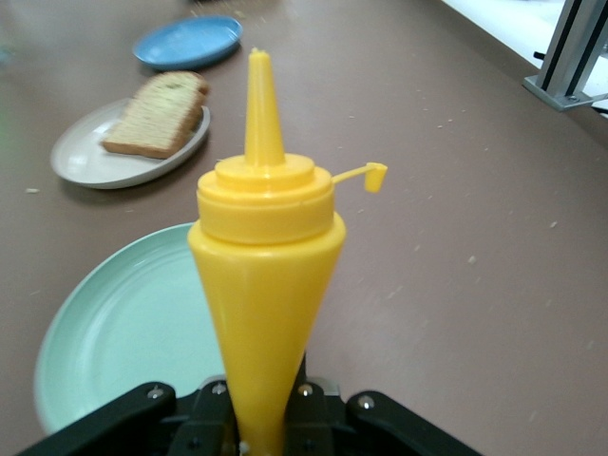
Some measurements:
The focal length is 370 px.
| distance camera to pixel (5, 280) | 36.4 centimetres. |
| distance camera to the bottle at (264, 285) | 8.2 centimetres. |
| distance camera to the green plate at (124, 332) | 30.2 centimetres. |
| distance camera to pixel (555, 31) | 42.9 centimetres. |
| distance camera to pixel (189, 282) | 32.8 centimetres. |
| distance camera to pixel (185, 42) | 69.2 centimetres. |
